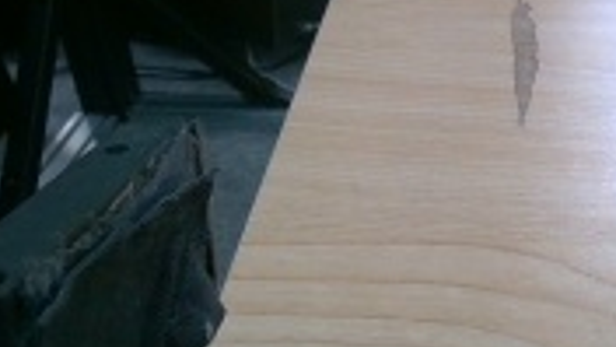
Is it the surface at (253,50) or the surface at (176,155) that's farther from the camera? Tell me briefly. The surface at (253,50), by depth.
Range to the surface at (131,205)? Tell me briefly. 8.2 cm from the camera.
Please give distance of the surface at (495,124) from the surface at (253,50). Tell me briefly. ~124.3 cm
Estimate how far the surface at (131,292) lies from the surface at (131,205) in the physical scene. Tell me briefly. Just about 0.9 cm.
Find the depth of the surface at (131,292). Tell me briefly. The camera is 8.0 cm from the surface at (131,292).
